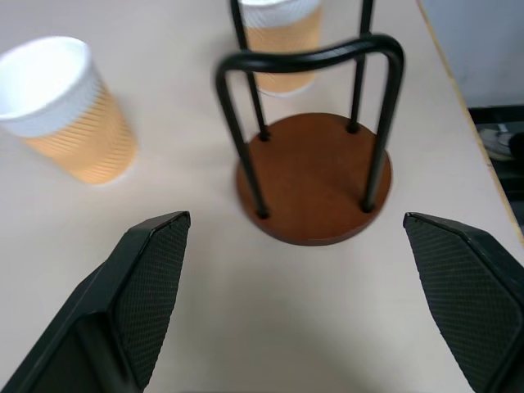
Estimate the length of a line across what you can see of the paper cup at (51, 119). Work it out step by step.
Physical size ≈ 6.1 cm
Edges: (18, 136), (107, 91)
Apparent size = √((107 - 18)² + (136 - 91)²) = 100 px
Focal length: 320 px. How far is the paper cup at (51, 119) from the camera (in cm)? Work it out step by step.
Distance from the camera = focal length × physical size / apparent size = 320 × 6.1 / 100 = 19.5 cm
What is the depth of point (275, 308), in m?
0.191
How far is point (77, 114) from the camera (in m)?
0.202
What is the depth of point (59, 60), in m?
0.225
